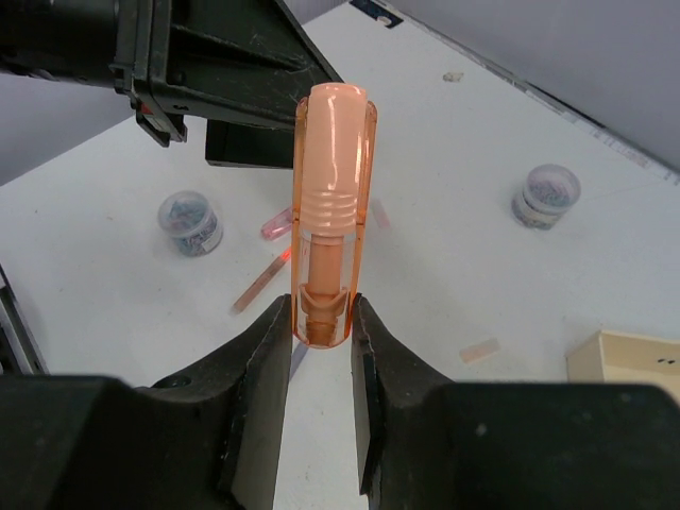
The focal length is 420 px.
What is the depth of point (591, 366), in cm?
35.9
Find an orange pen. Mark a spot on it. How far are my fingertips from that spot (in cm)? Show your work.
Where the fingertips would meet: at (322, 307), depth ≈ 14.9 cm
Orange pen: at (336, 119), depth ≈ 12.8 cm
Forward = object depth − fingertip depth = 12.8 − 14.9 = -2.1 cm
Right of the fingertips ≈ 0.5 cm
Down from the fingertips ≈ -6.0 cm
Total distance = √(forward² + right² + down²) = √((-2.1)² + 0.5² + (-6.0)²) = 6.4 cm
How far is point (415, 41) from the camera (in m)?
0.667
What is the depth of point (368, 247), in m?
0.490
